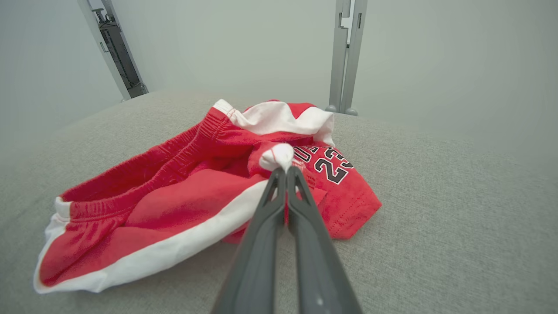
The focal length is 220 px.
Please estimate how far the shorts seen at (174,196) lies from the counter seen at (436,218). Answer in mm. 227 mm
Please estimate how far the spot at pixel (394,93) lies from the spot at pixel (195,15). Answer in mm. 730 mm
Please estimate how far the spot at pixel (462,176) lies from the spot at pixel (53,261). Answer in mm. 387 mm
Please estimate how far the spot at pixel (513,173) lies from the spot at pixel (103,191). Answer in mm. 441 mm
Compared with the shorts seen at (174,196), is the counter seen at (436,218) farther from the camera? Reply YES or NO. YES
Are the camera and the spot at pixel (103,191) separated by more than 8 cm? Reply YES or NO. YES
